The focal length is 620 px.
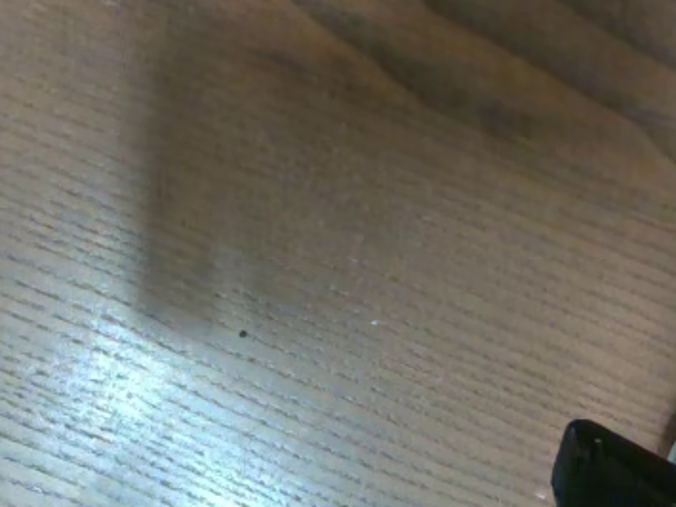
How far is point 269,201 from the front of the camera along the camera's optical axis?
155 mm

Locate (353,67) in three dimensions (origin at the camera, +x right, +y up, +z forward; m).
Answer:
(0.003, 0.045, 0.152)

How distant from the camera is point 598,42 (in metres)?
0.158

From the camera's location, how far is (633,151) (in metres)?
0.163

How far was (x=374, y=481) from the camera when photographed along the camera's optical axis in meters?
0.170

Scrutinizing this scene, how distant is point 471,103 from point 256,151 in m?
0.054

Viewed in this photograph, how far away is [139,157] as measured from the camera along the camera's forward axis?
15.0 cm

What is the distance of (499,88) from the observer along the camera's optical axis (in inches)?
6.18

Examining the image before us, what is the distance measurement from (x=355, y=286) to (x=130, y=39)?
8.4 cm

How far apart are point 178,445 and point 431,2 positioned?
0.425ft

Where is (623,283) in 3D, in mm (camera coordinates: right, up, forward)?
(71, -7, 168)

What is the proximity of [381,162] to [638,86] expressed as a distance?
0.064m

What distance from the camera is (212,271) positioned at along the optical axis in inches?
6.15

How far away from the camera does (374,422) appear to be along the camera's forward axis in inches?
6.58

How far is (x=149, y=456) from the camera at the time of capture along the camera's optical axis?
0.162 meters

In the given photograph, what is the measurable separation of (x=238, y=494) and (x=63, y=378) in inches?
2.23

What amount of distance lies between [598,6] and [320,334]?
0.104 m

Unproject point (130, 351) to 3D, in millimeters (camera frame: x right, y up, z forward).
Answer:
(-55, -26, 157)
